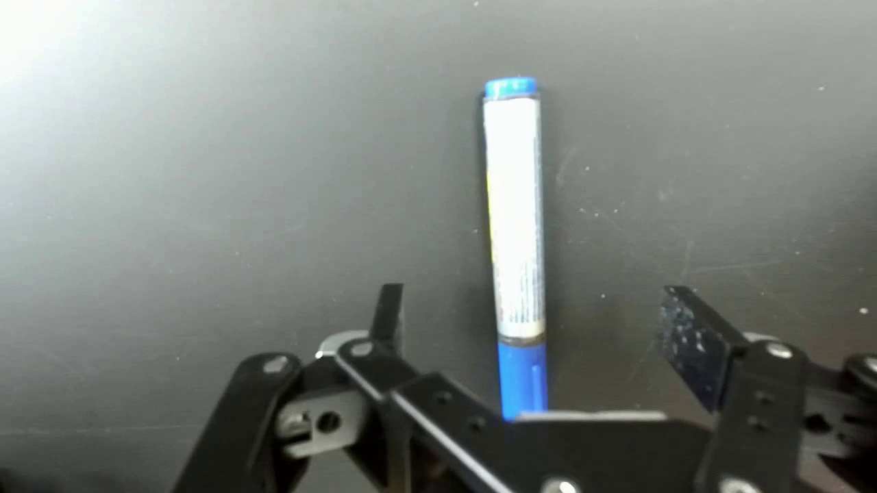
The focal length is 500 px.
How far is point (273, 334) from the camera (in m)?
0.204
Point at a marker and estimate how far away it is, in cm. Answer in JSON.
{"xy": [514, 212], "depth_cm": 17.6}
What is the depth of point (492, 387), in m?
0.206
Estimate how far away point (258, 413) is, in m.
0.095
